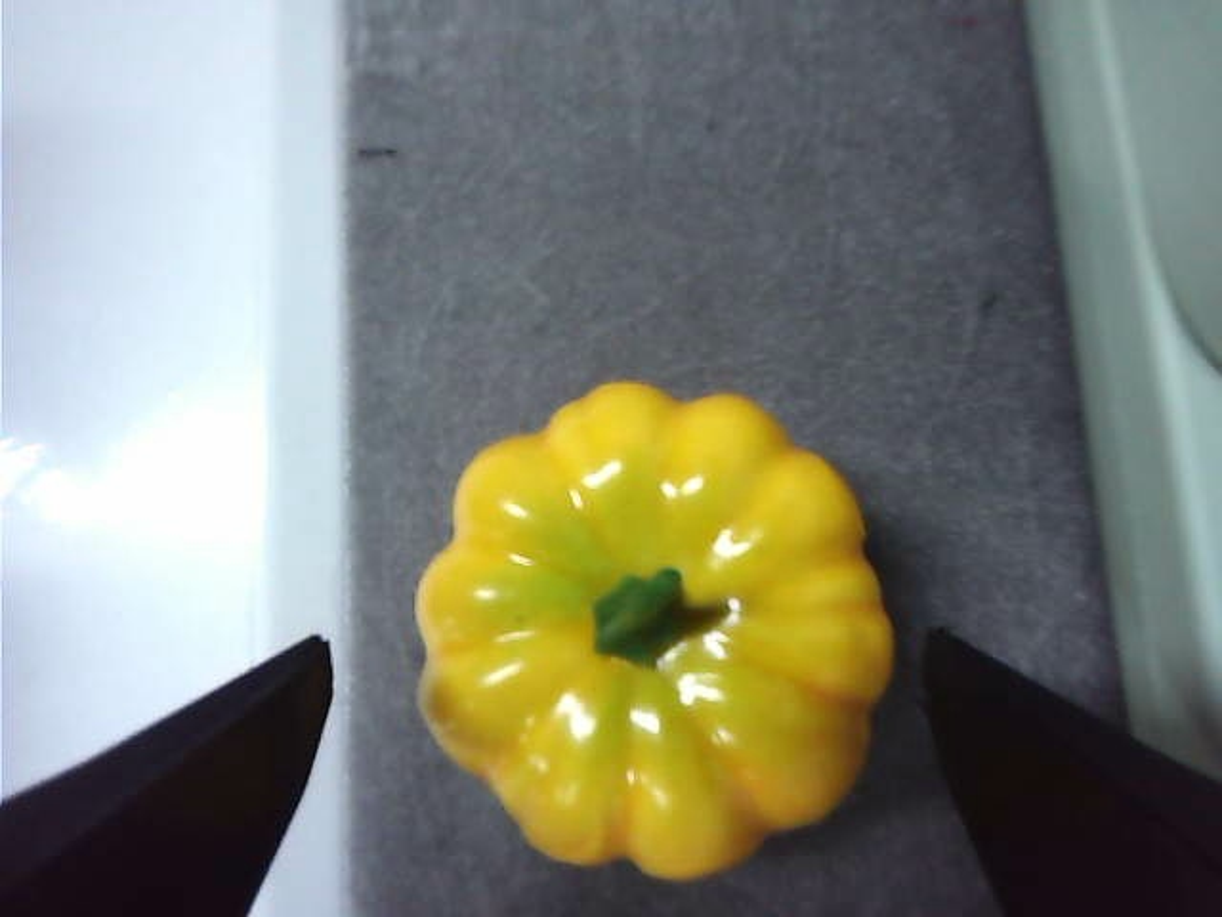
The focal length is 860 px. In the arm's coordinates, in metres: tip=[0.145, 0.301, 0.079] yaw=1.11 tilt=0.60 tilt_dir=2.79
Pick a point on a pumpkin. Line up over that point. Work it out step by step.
Pumpkin: at (653, 734)
Going straight down, the gripper lands at: (634, 662)
Offset right in the image ≈ 0.004 m
Offset up in the image ≈ -0.009 m
Image right, in the arm's axes = (cos(yaw), sin(yaw)) = (cos(1.11), sin(1.11)) = (0.445, 0.896)
Image up, in the arm's axes = (-sin(yaw), cos(yaw)) = (-0.896, 0.445)
Move = offset right · image right + offset up · image up = 0.004 · (0.445, 0.896) + (-0.009) · (-0.896, 0.445) = (0.010, 0.000) m
Goal = tip + move = (0.145, 0.301) + (0.010, 0.000) = (0.155, 0.301) m
Distance to move = √(0.010² + 0.000²) = 0.010 m
Lined up before the move (within 0.02 m)? 0.010 < 0.02, so yes
